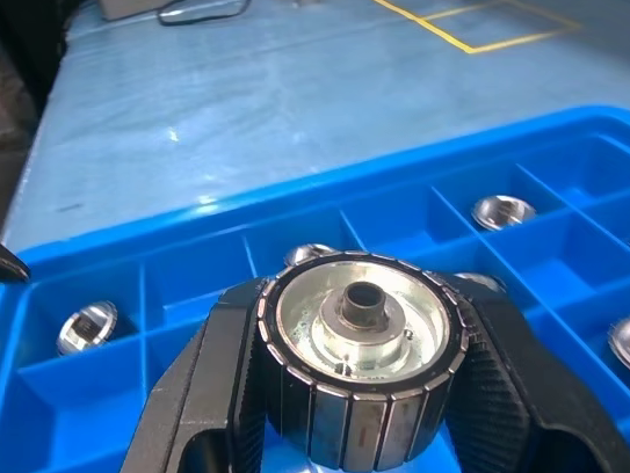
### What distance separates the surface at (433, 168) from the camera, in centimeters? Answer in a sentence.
In this image, the depth of the surface at (433, 168) is roughly 24 cm.

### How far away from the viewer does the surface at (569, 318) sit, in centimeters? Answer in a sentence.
Seen from the camera, the surface at (569, 318) lies at a depth of 19 cm.

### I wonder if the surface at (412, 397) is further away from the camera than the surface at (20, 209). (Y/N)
N

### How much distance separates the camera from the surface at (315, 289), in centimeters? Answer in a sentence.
The surface at (315, 289) appears at a camera distance of 9 cm.

